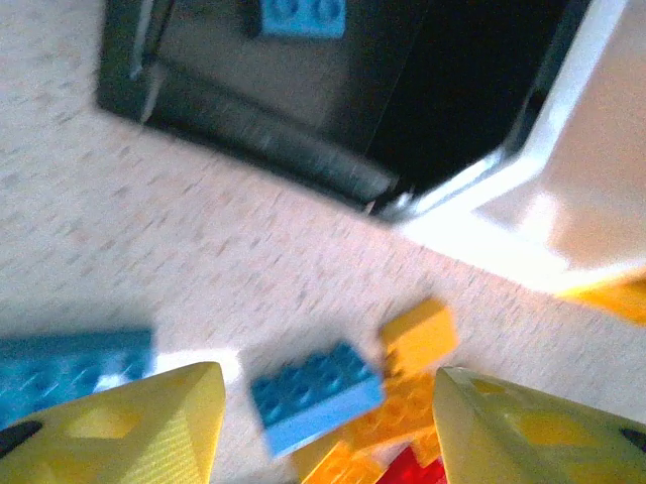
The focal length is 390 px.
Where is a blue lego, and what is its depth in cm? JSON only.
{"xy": [300, 15], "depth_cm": 14.0}
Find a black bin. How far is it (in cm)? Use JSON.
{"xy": [303, 102], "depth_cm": 17.1}
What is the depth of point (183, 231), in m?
0.171
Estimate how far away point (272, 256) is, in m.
0.190
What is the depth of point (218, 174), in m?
0.169
